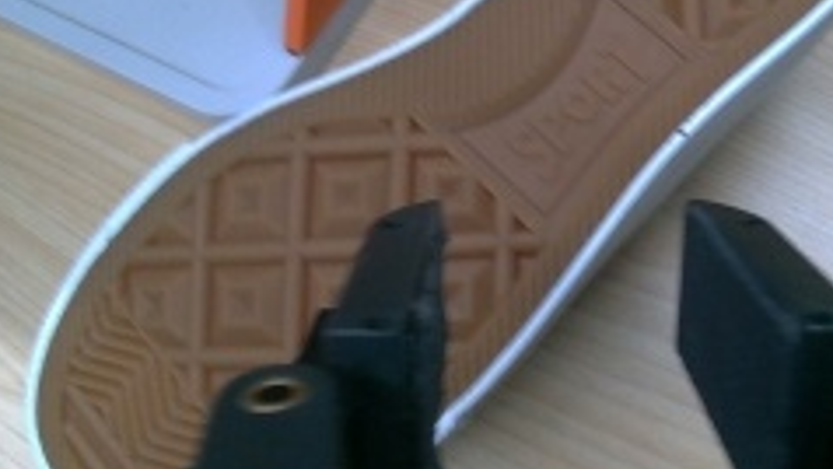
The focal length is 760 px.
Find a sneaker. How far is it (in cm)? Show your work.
Pixel: (544, 110)
Opposite edges: (384, 52), (567, 300)
Span in the image = √((567 - 384)² + (300 - 52)²) = 308 px
Real span ≈ 7.1 cm
Distance from the camera = focal length × real span / span in the image = 760 × 7.1 / 308 = 17.5 cm
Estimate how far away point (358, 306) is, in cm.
7.8
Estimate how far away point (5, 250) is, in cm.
24.1
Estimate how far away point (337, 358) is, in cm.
7.3
